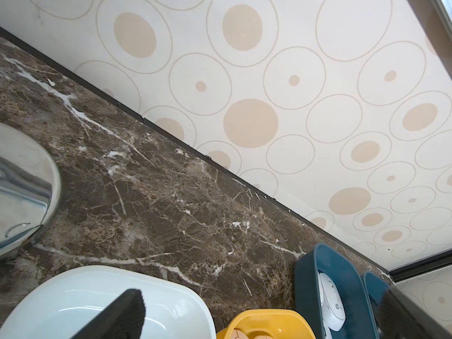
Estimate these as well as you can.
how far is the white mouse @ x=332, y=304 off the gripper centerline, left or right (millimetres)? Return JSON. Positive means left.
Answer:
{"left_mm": -138}
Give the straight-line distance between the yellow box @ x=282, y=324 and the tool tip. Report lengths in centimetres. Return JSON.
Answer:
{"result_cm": 29.4}
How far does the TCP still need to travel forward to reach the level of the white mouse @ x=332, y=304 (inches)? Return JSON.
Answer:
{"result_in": 9.1}
